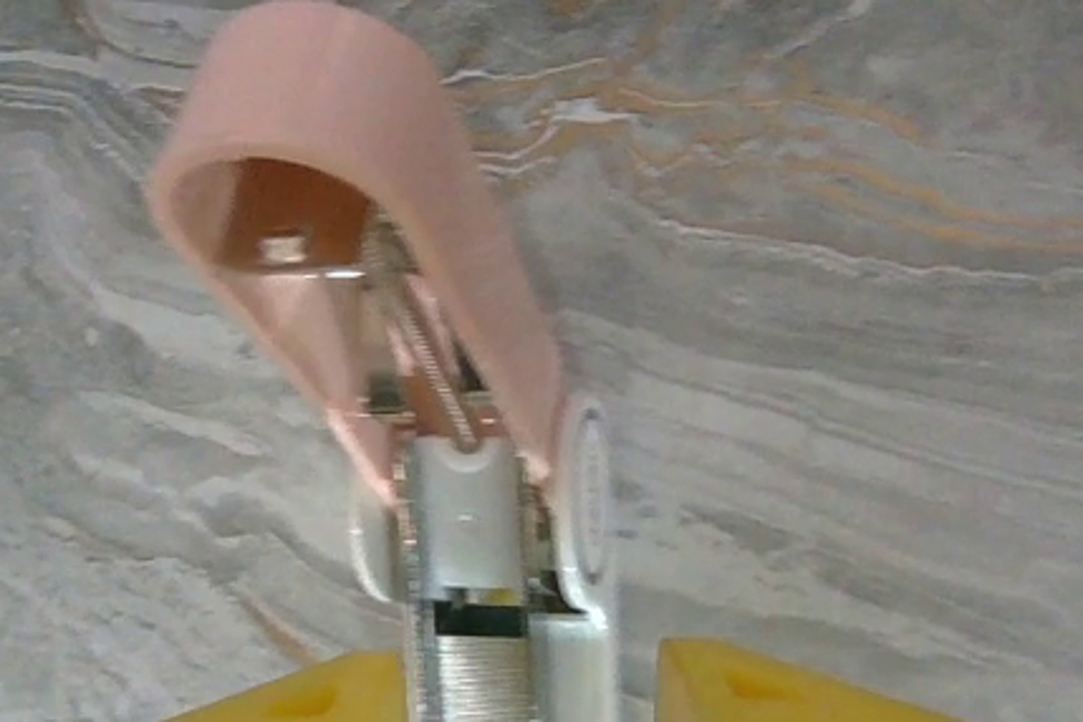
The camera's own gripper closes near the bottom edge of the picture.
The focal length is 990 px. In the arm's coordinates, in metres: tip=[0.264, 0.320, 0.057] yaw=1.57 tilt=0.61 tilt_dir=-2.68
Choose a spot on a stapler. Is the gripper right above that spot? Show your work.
Stapler: at (581, 546)
Going straight down, the gripper lands at: (596, 632)
Offset right in the image ≈ 0.000 m
Offset up in the image ≈ 0.011 m
Image right, in the arm's axes = (cos(yaw), sin(yaw)) = (cos(1.57), sin(1.57)) = (0.001, 1.000)
Image up, in the arm's axes = (-sin(yaw), cos(yaw)) = (-1.000, 0.001)
Move = offset right × image right + offset up × image up = 0.000 × (0.001, 1.000) + 0.011 × (-1.000, 0.001) = (-0.011, 0.000) m
Goal = tip + move = (0.264, 0.320) + (-0.011, 0.000) = (0.253, 0.320) m
Distance to move = √((-0.011)² + 0.000²) = 0.011 m
Lined up (within 0.02 m)? 0.011 < 0.02, so yes
